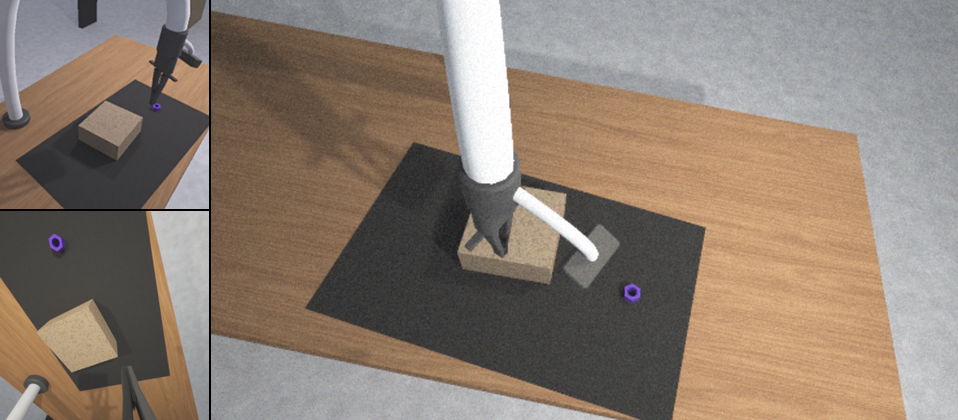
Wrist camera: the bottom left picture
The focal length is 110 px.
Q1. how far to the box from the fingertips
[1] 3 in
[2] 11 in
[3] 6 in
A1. 3

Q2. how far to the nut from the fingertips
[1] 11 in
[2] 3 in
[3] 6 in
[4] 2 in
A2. 1

